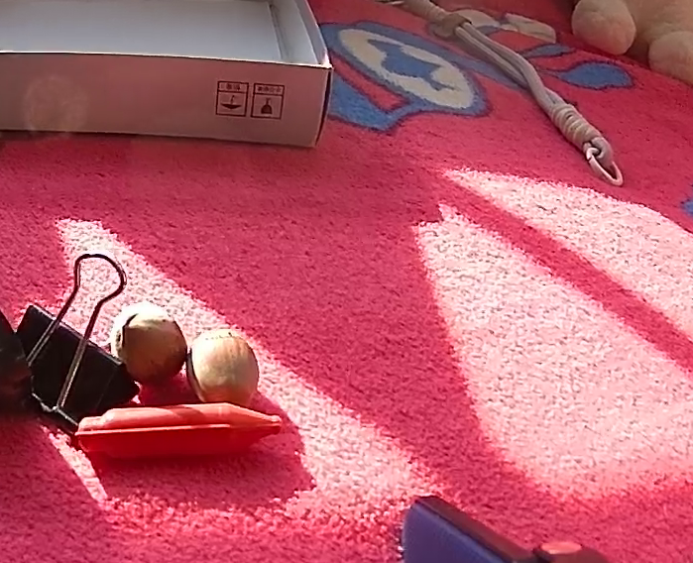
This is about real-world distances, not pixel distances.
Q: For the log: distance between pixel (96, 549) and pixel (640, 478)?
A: Around 13 centimetres.
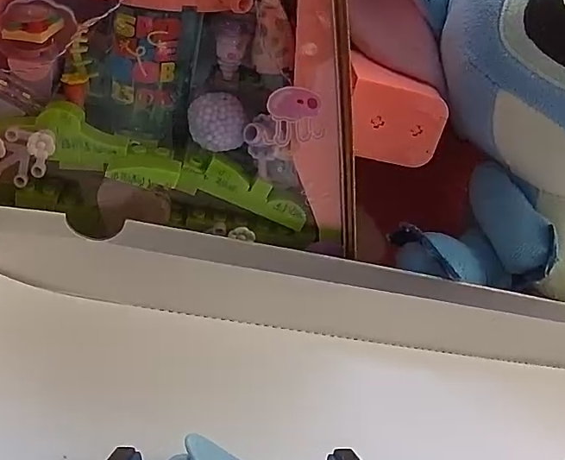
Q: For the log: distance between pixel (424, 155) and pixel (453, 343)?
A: Around 7 centimetres.
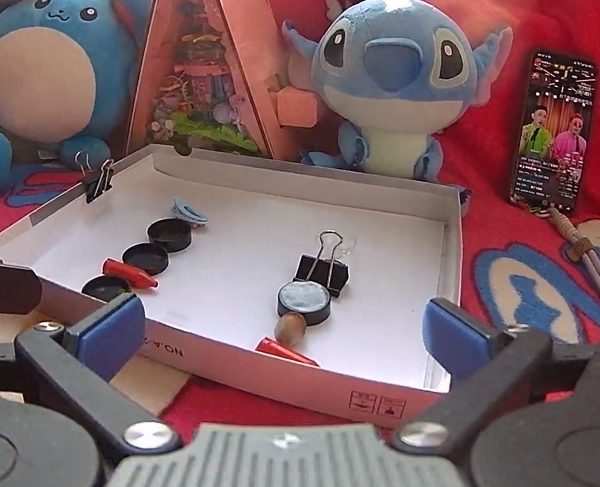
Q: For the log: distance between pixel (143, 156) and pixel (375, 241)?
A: Around 24 centimetres.
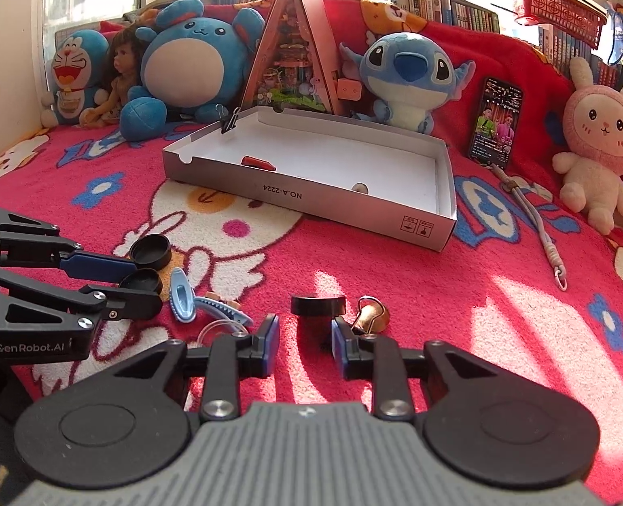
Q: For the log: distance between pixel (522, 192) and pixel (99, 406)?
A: Around 47 centimetres.
